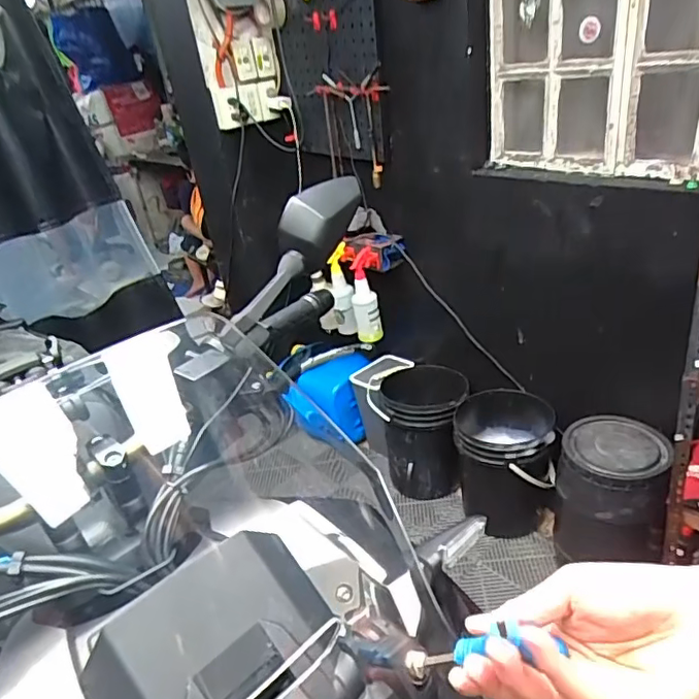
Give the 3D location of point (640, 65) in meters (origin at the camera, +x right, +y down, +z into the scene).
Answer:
(0.635, -0.618, 1.248)

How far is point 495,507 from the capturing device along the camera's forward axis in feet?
6.311

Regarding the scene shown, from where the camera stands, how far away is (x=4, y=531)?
51.9 centimetres

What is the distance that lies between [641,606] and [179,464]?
41.6 cm

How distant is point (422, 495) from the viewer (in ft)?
6.525

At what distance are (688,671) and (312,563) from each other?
339 millimetres

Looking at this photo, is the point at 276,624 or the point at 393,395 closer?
the point at 276,624

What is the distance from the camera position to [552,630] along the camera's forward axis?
1.067ft

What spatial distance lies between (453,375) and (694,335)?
1.027 m

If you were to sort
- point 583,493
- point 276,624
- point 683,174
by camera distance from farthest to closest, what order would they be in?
point 583,493 → point 683,174 → point 276,624

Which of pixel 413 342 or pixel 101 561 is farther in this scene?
pixel 413 342

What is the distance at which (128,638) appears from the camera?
368 mm

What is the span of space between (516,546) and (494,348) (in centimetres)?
62.7

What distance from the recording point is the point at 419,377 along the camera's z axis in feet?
6.697

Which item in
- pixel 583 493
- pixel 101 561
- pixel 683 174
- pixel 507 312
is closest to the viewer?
pixel 101 561

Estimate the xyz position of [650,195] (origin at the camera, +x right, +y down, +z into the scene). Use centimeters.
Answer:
(68.3, -34.9, 129.3)

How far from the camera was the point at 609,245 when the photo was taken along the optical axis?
1465 millimetres

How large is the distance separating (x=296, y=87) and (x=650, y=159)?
109.5 cm

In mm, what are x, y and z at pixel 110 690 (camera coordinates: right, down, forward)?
(-147, 210, 358)

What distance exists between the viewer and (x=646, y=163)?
134.9 centimetres

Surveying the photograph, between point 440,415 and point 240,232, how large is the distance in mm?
1040

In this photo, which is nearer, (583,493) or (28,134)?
(583,493)

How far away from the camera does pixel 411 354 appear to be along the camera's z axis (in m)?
2.097
